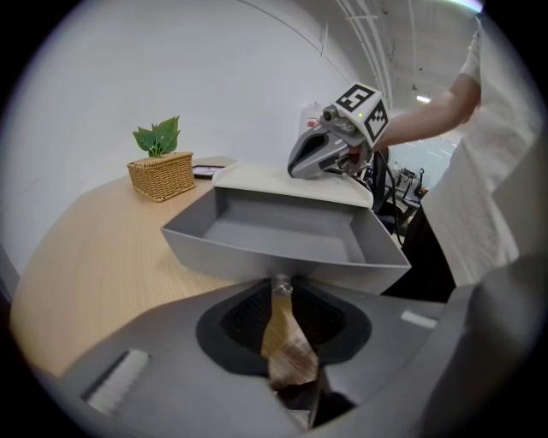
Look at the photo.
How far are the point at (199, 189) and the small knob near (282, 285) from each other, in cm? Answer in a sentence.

The distance is about 34.5 cm.

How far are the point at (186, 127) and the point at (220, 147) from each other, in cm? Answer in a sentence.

The distance is about 28.2 cm.

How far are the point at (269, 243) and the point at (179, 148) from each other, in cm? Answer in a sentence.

The distance is about 91.8 cm.

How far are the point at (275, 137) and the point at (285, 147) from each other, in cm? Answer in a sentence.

The distance is about 18.4 cm.

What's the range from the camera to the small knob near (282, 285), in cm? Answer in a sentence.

I'd say 10.0 cm.

